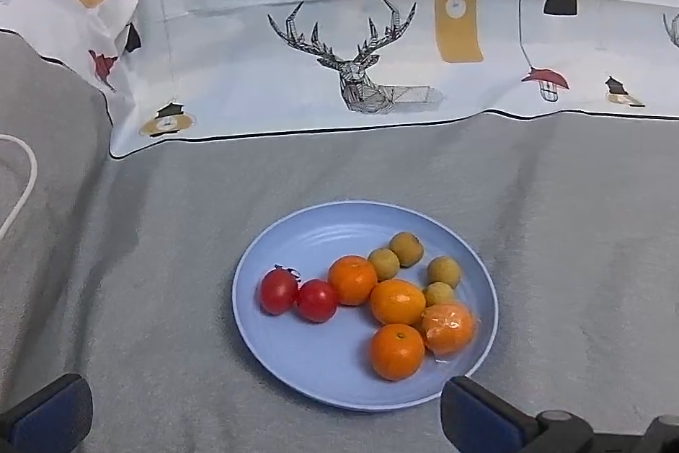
1. Would recording the width of the blue plate at pixel (321, 361) in place of the width of the orange at pixel (398, 348) overestimate or underestimate the true width of the orange at pixel (398, 348)?
Overestimate
2. Which side edge of the image does the small yellow fruit at pixel (406, 247) manage to be nearer to than the red round fruit at pixel (277, 286), right or left?
Right
3. If you average the pixel positions of the small yellow fruit at pixel (406, 247) and the red round fruit at pixel (277, 286), is the result to the right or left of the small yellow fruit at pixel (406, 247)?
Left
4. Rotating the picture 90 degrees counterclockwise, which would sit farther right, the orange at pixel (398, 348) or the small yellow fruit at pixel (406, 247)?
The orange
5. Is this statement true or false: the orange at pixel (398, 348) is smaller than the blue plate at pixel (321, 361) in real life?
True
